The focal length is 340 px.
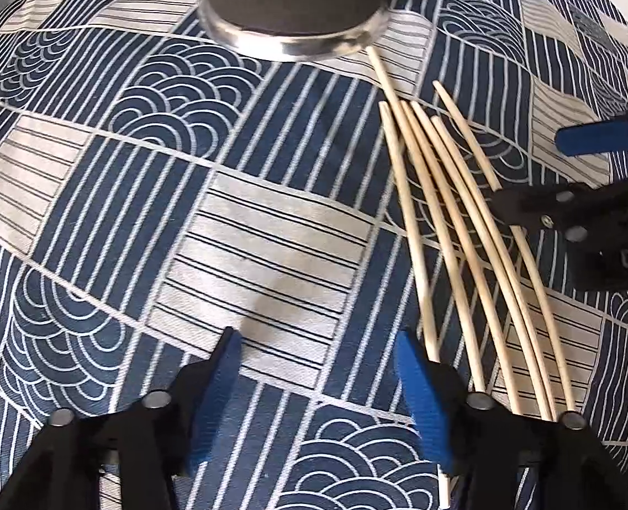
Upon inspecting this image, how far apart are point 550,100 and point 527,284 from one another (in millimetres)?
139

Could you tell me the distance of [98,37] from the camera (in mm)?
158

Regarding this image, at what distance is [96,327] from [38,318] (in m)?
0.038

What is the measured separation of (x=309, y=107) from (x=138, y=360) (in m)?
0.140

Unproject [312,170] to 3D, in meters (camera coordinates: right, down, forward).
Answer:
(-0.001, -0.037, 0.148)

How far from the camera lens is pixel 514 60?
0.179 metres

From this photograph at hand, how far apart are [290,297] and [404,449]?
3.24 inches

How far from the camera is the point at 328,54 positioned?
16.3 cm

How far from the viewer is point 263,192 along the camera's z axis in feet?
0.472

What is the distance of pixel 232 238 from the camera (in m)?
0.138

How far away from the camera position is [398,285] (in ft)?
0.458

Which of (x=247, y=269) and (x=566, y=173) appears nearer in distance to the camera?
(x=247, y=269)

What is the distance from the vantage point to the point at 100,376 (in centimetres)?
12.0

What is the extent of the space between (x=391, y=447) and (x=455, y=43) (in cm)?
23.4

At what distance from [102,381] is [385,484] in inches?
5.16

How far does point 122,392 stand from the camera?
12.0cm

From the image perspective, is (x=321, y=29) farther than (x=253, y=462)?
Yes

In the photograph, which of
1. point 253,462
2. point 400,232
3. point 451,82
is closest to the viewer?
point 253,462

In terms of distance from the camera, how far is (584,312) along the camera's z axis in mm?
144

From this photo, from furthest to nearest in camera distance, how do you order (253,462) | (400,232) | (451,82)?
1. (451,82)
2. (400,232)
3. (253,462)

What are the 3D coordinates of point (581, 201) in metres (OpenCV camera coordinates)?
(0.085, -0.017, 0.082)

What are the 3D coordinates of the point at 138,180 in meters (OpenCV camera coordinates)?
(-0.082, -0.035, 0.141)

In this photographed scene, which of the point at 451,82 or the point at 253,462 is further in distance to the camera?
the point at 451,82
